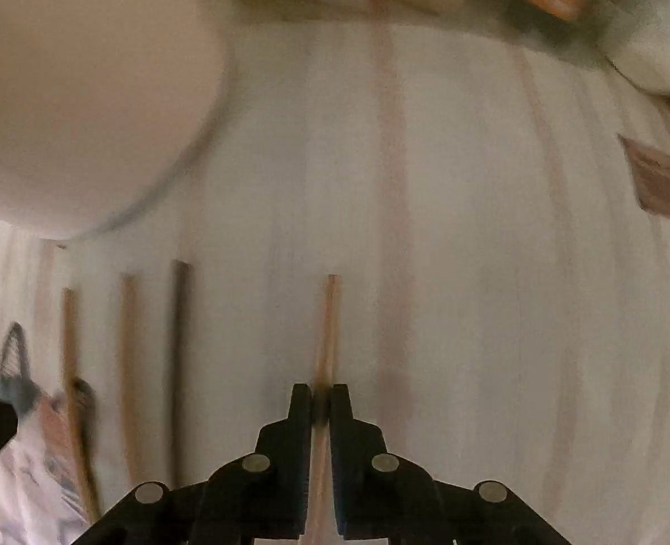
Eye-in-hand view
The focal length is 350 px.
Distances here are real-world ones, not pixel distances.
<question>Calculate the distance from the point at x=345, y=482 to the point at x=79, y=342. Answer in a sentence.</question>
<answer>It's about 5.6 inches.</answer>
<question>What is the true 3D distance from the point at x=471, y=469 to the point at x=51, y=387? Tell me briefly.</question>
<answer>Just about 7.9 inches.</answer>
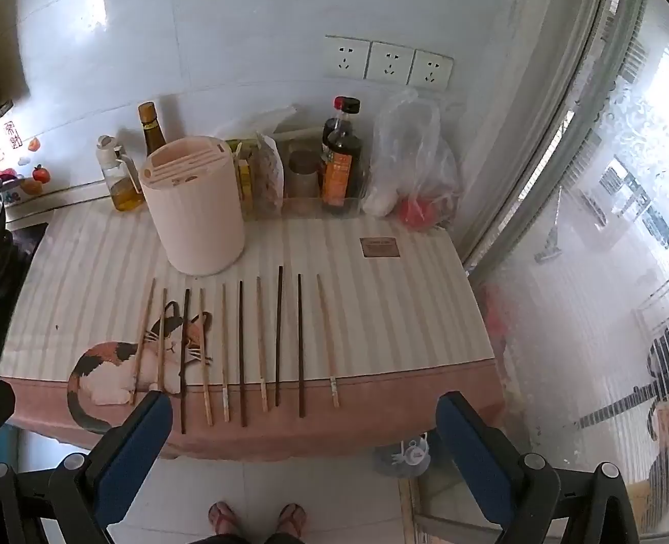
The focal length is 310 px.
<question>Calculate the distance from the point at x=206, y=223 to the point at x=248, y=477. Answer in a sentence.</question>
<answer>It's about 37.8 inches.</answer>
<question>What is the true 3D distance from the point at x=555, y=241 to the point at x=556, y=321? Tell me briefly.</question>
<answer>Just about 6.0 inches.</answer>
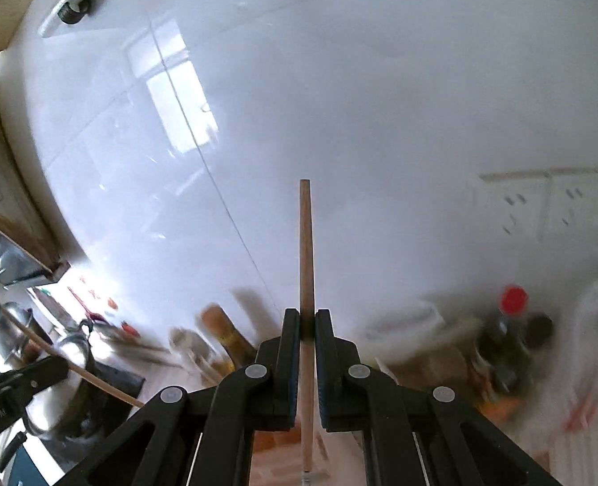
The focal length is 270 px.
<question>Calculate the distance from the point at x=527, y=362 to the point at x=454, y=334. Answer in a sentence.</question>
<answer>It's about 5.0 inches.</answer>
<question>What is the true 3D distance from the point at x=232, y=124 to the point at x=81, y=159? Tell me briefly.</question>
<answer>Just about 9.7 inches.</answer>
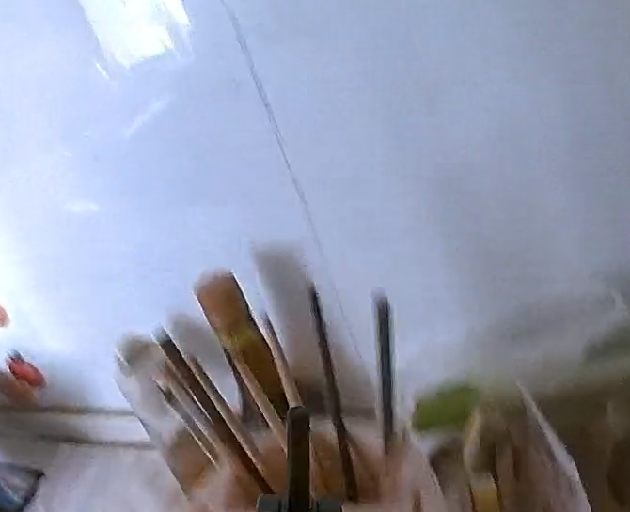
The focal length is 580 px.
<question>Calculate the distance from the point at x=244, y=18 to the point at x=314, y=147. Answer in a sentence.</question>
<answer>It's about 3.8 inches.</answer>
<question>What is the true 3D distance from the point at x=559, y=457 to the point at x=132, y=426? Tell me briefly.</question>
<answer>Just about 19.9 inches.</answer>
